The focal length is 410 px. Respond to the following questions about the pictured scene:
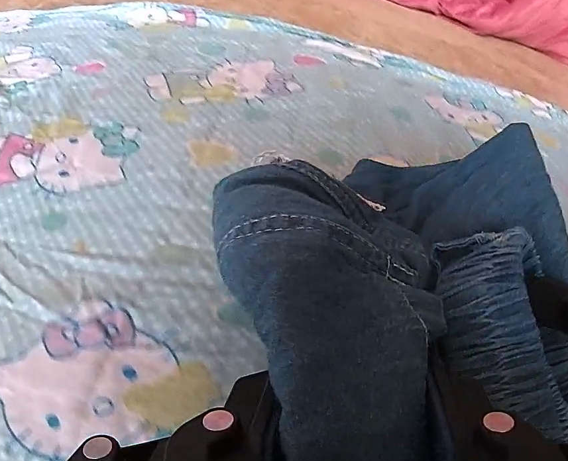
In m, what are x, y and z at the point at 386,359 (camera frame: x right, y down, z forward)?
(0.023, 0.031, 0.090)

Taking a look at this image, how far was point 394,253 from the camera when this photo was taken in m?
0.126

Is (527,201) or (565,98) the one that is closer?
(527,201)

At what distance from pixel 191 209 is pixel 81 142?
0.356 ft

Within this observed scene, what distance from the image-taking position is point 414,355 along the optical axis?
94 mm

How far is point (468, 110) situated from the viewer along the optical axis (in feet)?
1.240

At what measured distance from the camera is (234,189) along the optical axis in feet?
0.468

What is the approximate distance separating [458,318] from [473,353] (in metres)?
0.012

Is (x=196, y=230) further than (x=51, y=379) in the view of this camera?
Yes

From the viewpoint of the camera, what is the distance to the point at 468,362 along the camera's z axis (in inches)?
4.36

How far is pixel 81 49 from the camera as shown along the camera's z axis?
14.06 inches

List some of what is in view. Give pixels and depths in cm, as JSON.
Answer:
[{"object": "Hello Kitty bedsheet", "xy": [51, 231], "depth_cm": 20.5}, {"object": "denim pants", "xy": [336, 337], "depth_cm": 9.2}]

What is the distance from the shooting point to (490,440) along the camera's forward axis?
0.065 m

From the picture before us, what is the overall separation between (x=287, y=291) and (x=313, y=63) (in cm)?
34.1

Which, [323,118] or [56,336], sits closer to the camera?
[56,336]

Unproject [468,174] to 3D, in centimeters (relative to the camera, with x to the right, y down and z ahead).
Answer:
(8.8, -2.8, 18.1)

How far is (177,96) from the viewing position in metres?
0.314

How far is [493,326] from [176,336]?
0.434 feet
